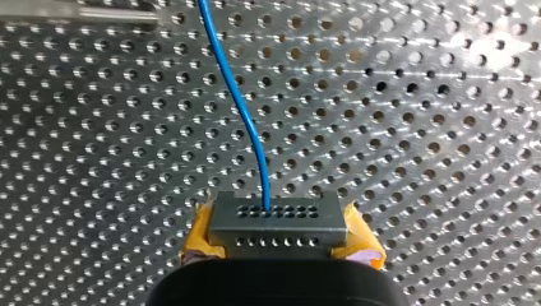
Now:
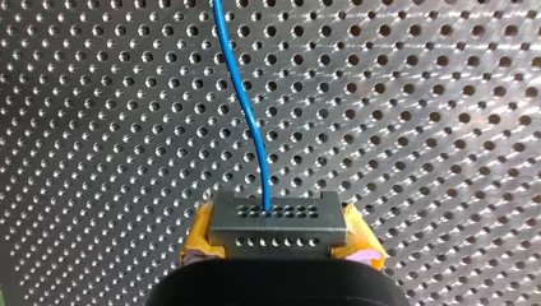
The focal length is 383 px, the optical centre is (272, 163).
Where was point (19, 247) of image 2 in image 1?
out of view
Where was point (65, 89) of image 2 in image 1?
out of view
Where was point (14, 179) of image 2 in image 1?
out of view
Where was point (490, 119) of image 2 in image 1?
hidden
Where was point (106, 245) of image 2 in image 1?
out of view
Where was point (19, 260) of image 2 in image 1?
out of view
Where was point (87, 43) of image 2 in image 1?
out of view
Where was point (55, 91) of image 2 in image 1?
out of view
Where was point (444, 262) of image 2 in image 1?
out of view
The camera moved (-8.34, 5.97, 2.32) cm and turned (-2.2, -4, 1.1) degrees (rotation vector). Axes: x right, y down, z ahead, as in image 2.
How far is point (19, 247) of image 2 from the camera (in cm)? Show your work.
In image 1: out of view, so can't triangulate
Depth: about 41.8 cm
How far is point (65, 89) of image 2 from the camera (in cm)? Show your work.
In image 1: out of view, so can't triangulate
Depth: about 33.3 cm
